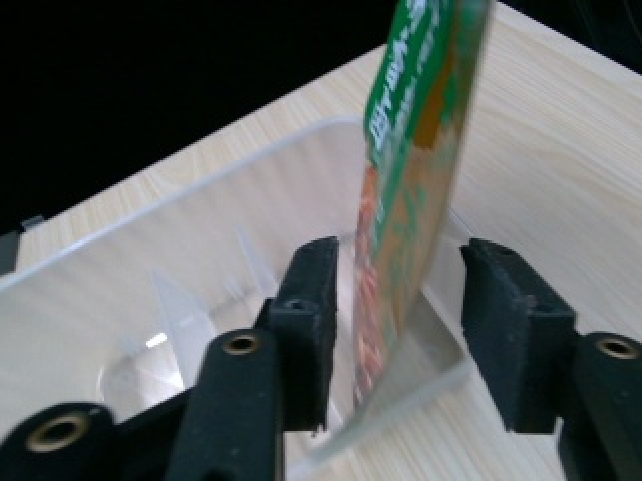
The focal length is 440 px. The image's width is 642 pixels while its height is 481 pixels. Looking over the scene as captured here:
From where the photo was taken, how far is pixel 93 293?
0.257m

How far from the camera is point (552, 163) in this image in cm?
29.8

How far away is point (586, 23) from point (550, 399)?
4.423 feet

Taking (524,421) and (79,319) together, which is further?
(79,319)

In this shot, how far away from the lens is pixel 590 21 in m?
1.083

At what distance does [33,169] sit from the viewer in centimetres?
66.7

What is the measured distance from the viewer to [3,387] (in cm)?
23.2

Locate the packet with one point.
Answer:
[406, 201]

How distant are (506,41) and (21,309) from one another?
421 mm

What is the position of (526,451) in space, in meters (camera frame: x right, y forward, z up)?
(0.101, 0.205, -0.104)

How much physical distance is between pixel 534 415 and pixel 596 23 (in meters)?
1.364

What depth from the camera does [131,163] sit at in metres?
0.718

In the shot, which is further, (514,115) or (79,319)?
(514,115)

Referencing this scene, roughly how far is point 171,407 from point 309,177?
0.673 ft

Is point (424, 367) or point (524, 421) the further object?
point (424, 367)

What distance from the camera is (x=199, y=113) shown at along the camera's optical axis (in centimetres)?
70.2

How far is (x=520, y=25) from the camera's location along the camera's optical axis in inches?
15.52

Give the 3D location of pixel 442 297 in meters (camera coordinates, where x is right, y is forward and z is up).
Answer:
(0.072, 0.253, -0.034)
